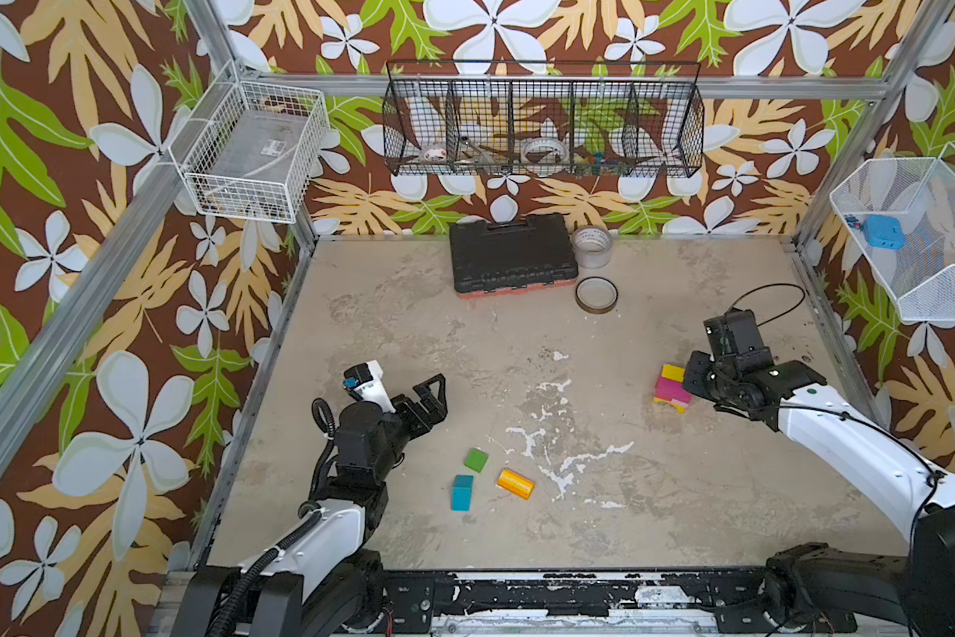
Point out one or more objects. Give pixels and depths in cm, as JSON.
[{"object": "yellow block", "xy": [679, 409], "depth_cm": 93.3}, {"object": "black base rail", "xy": [739, 602], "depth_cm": 75.4}, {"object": "black tool case", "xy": [486, 258], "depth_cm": 113.7}, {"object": "teal wood block", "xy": [462, 485], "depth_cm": 86.6}, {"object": "blue object in basket", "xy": [887, 232], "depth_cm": 87.2}, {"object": "brown tape roll", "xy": [596, 295], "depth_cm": 111.3}]
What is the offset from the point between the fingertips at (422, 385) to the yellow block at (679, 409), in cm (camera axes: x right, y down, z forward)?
45.6, 5.1, 5.1
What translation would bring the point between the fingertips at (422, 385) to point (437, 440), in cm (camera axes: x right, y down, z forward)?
1.7, 10.7, 4.5
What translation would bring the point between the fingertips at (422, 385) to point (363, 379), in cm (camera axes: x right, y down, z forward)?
-6.5, -3.0, -11.1
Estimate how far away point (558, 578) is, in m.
0.782
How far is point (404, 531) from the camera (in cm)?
82.5
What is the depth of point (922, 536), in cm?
42.2
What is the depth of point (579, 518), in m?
0.836
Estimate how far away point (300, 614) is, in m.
0.447
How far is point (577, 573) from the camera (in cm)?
79.1
